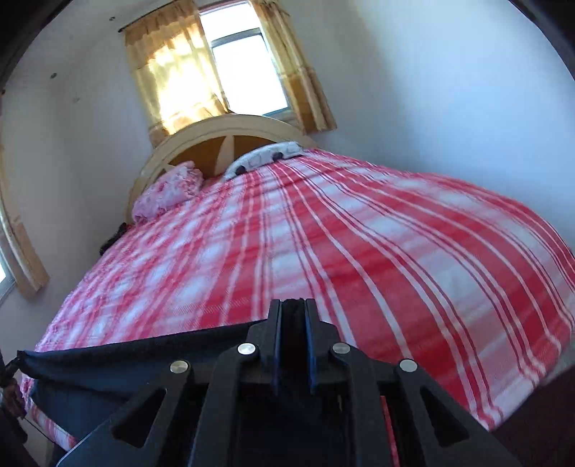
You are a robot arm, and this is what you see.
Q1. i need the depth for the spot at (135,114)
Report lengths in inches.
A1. Around 52.3 in.

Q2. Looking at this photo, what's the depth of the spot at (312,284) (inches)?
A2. That's 10.6 in.

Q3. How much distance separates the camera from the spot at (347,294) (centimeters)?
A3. Depth: 23.3 cm.

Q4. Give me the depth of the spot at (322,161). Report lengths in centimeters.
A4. I'd estimate 101.6 cm.

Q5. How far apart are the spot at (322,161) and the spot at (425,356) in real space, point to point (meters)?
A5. The distance is about 1.010 m.

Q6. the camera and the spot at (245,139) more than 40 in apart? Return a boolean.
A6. true

